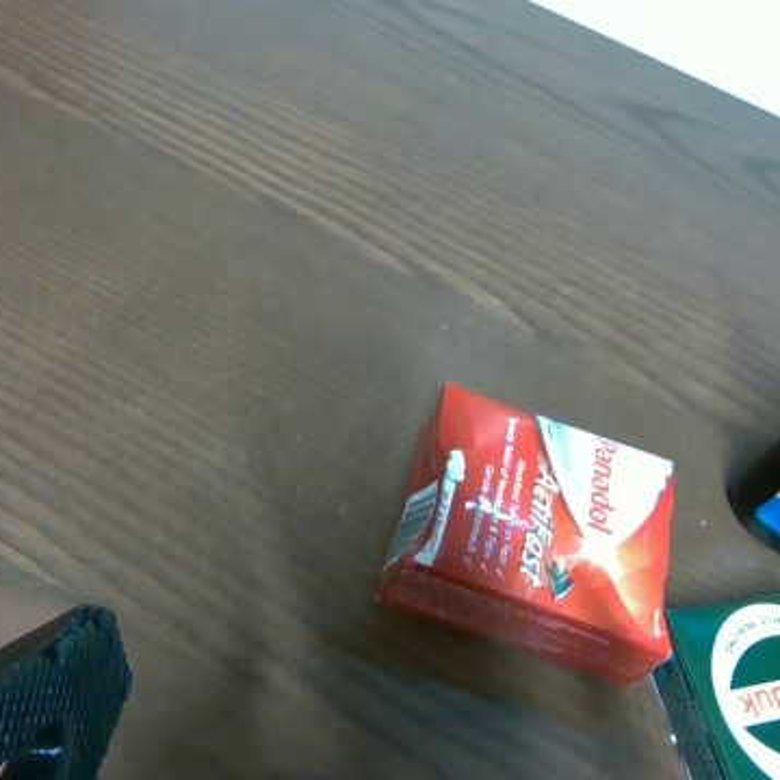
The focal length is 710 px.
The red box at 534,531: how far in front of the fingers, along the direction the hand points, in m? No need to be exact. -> About 0.10 m
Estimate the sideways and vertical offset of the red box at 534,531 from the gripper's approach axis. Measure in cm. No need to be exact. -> Right 3 cm / down 6 cm
